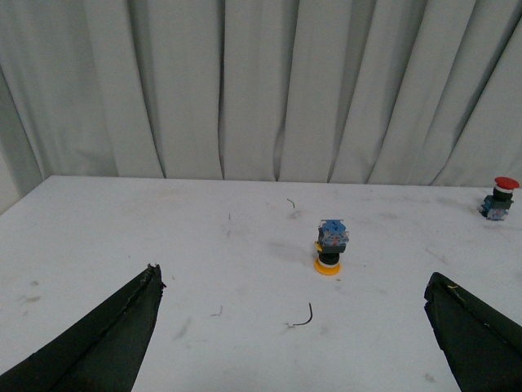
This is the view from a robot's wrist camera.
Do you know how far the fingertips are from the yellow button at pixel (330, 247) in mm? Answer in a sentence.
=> The separation between the fingertips and the yellow button at pixel (330, 247) measures 353 mm.
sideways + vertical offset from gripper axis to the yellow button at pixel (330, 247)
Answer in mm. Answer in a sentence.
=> To line the gripper up with the yellow button at pixel (330, 247) in its own frame, it should move 86 mm right and 206 mm down.
